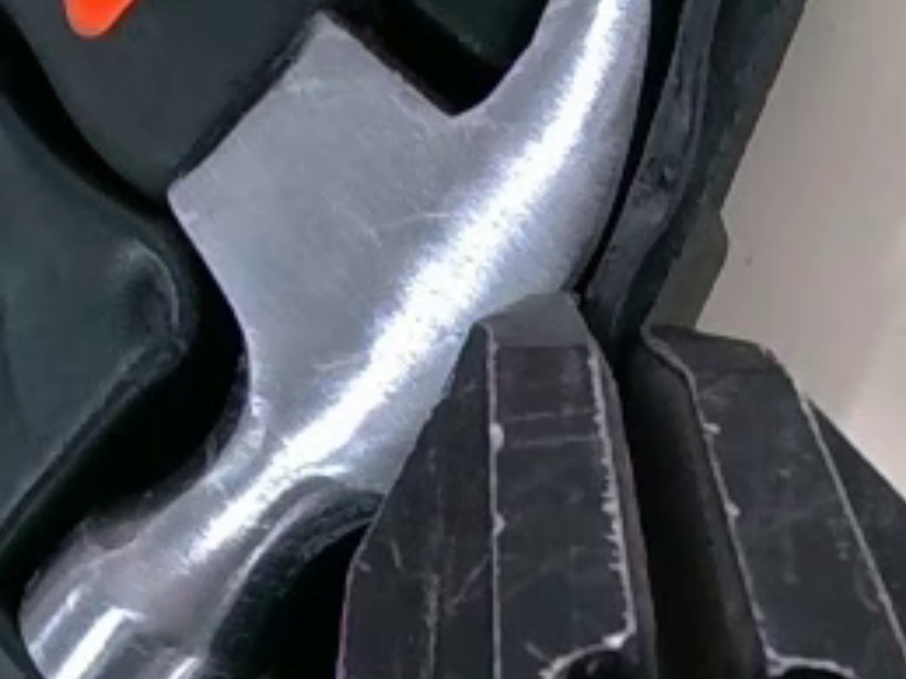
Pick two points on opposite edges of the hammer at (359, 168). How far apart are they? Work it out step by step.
True size: about 2.7 cm
Endpoints: (265, 95), (525, 296)
Size in the image = sqrt((525 - 265)^2 + (296 - 95)^2) = 329 px
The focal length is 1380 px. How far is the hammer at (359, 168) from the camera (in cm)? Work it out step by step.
Depth = focal length * true size / size in the image = 1380 * 2.7 / 329 = 11.3 cm
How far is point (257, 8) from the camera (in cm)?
11.1
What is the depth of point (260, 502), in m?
0.116
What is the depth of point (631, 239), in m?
0.106
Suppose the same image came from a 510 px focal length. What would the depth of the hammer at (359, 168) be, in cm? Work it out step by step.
Depth = focal length * true size / size in the image = 510 * 2.7 / 329 = 4.2 cm
